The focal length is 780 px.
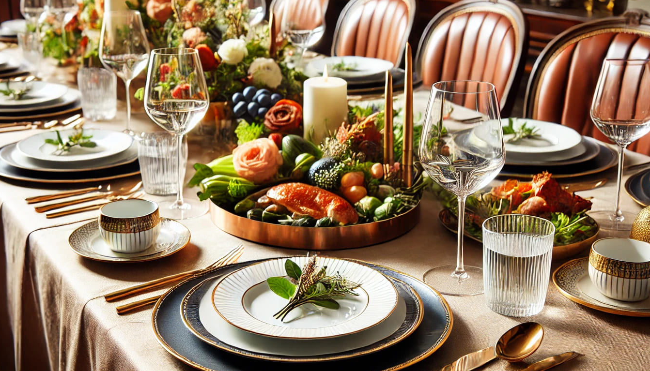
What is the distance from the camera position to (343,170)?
1.22m

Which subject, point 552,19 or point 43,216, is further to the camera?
point 552,19

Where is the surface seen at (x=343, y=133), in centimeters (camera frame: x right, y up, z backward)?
(3, 9, -131)

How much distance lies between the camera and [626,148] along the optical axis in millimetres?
1816

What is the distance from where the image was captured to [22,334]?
51.4 inches

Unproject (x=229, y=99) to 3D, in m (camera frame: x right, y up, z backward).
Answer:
(-0.20, 0.18, -1.68)

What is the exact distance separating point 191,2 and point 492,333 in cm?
125

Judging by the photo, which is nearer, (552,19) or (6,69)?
(6,69)

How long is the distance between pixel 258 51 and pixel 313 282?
3.02 feet

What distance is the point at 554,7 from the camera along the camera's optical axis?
398 centimetres

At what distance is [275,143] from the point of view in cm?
136

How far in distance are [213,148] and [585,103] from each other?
0.98 m

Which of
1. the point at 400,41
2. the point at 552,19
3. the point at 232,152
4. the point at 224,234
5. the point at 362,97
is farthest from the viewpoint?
the point at 552,19

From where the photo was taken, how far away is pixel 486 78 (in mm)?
2420

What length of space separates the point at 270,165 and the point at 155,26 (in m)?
0.92

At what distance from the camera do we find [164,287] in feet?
3.34

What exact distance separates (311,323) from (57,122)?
1.23m

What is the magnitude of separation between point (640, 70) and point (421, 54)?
1406 millimetres

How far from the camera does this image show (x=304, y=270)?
948mm

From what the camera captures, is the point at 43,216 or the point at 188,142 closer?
the point at 43,216

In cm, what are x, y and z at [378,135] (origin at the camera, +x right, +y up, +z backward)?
(9, 9, -135)

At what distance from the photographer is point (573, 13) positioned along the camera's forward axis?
377 centimetres

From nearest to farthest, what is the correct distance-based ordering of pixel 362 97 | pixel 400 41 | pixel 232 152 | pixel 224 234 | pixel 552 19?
pixel 224 234, pixel 232 152, pixel 362 97, pixel 400 41, pixel 552 19
